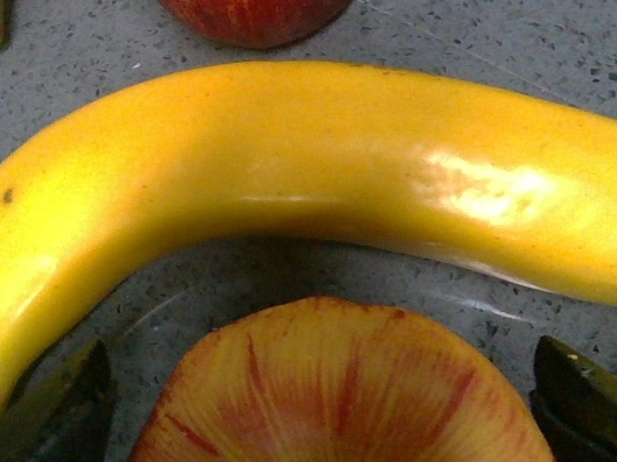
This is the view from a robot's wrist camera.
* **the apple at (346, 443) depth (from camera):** 2.7 in
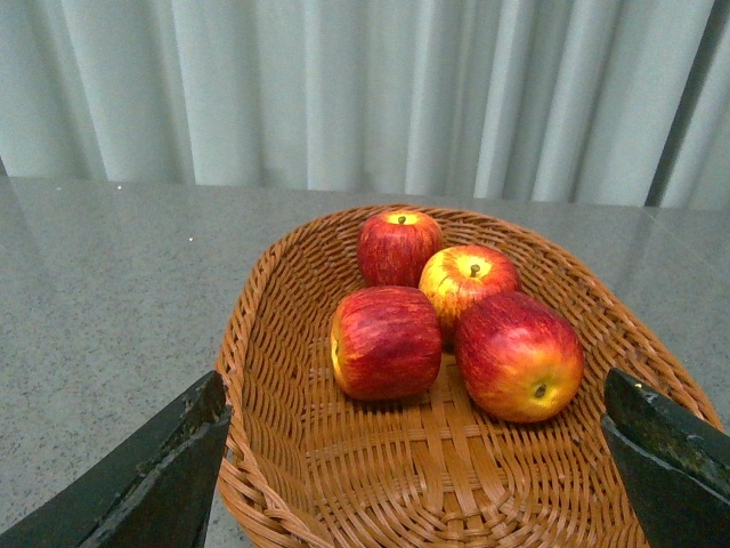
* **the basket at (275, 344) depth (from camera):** 11.3 in
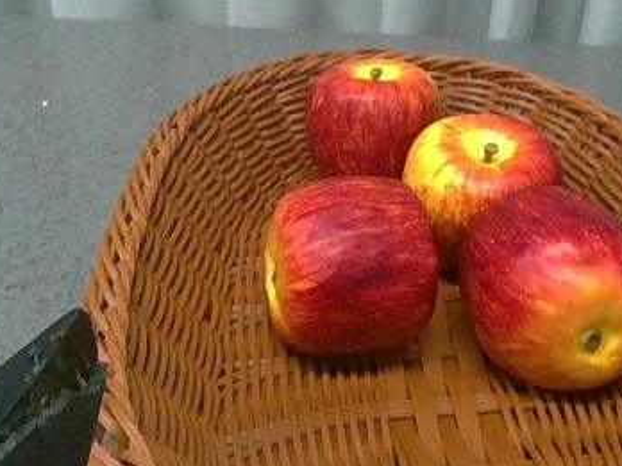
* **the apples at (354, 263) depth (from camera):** 9.9 in
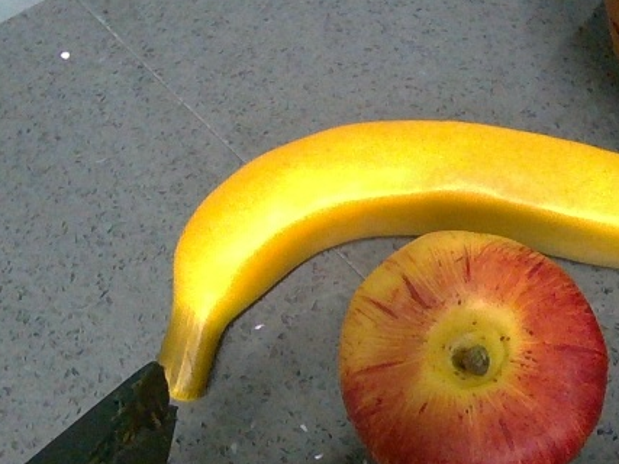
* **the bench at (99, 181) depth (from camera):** 10.1 in
